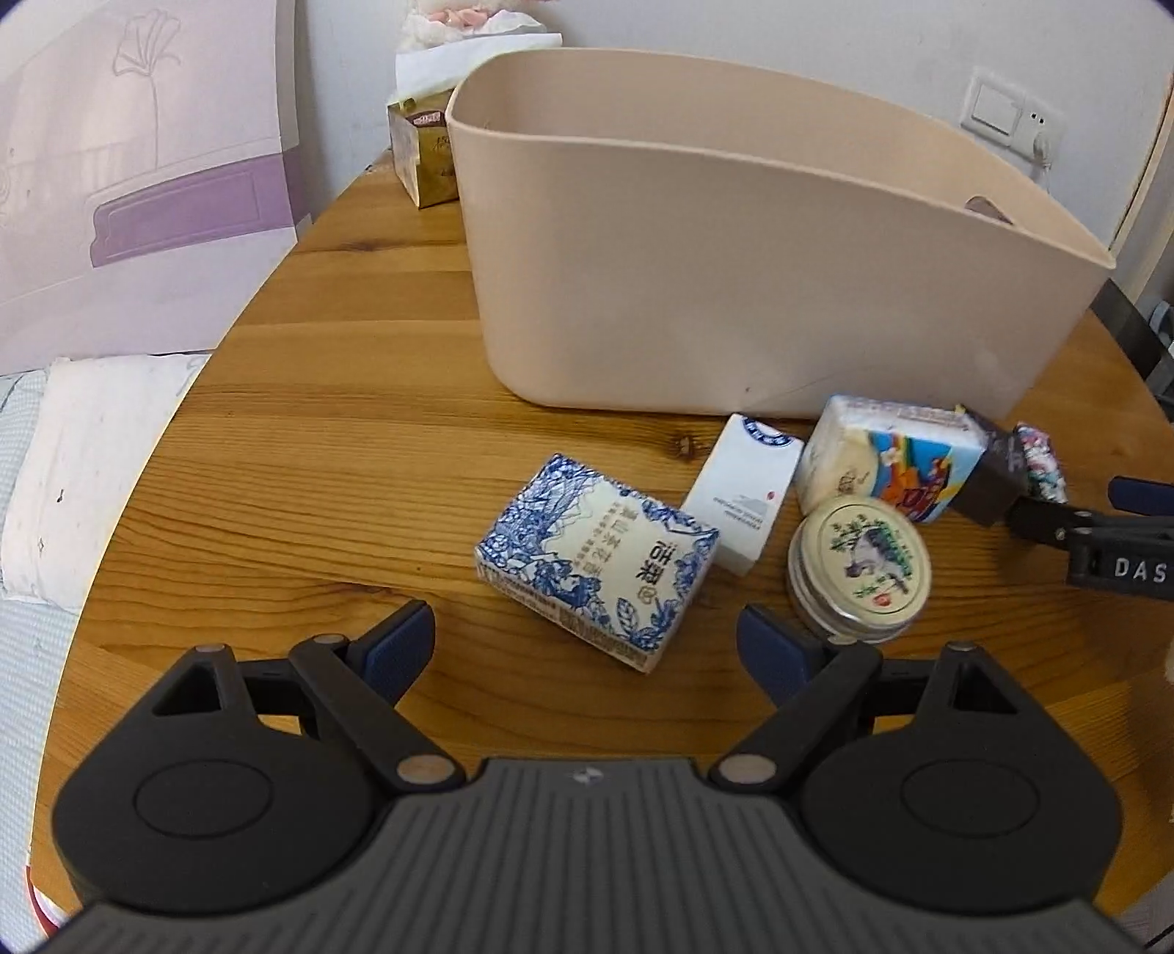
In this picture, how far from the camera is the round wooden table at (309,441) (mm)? 212 mm or so.
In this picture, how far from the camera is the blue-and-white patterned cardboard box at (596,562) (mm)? 159 mm or so.
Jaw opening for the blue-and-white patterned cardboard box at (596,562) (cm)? roughly 6.3 cm
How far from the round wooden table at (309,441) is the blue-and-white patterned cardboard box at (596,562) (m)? Just about 0.138 m.
